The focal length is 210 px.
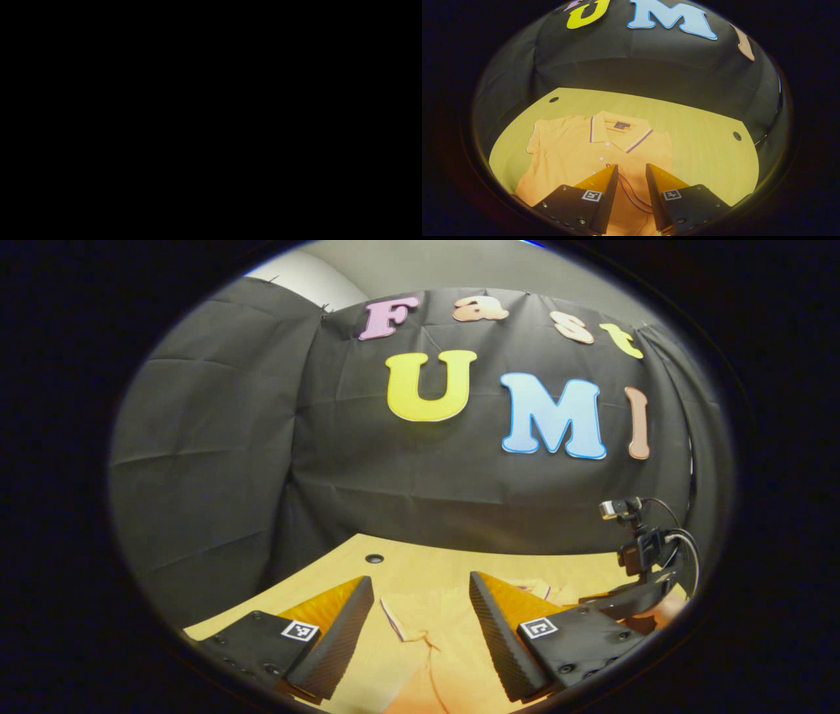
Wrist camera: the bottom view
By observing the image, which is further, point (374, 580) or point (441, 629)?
point (374, 580)

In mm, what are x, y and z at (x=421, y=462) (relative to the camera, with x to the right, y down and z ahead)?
(2, -77, 723)

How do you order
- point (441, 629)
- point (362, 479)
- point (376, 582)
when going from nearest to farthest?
point (441, 629)
point (376, 582)
point (362, 479)

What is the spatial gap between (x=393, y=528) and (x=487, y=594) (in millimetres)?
674

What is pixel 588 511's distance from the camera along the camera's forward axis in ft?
1.805

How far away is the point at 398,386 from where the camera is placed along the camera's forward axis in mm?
746

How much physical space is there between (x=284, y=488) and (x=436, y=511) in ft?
2.419

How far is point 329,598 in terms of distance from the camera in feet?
0.332

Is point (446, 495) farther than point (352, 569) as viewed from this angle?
Yes

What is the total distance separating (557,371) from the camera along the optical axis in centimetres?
56.0

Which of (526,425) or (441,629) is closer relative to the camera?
(441,629)

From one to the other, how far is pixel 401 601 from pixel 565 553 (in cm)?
59.5

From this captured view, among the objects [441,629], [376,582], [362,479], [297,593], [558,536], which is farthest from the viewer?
[362,479]

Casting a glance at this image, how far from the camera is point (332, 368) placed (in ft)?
2.736

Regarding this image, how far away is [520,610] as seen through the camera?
82 mm

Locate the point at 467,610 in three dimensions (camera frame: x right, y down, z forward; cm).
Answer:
(9.8, 30.3, 35.7)

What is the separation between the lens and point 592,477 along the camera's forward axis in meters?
0.525

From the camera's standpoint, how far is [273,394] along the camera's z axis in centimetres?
75.9

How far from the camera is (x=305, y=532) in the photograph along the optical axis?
89.4 centimetres

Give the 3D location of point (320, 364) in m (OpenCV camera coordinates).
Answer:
(-0.533, -0.712, 0.852)

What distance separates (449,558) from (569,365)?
92.7 cm

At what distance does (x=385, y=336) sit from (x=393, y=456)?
72.8 cm

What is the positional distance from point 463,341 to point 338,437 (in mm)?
715
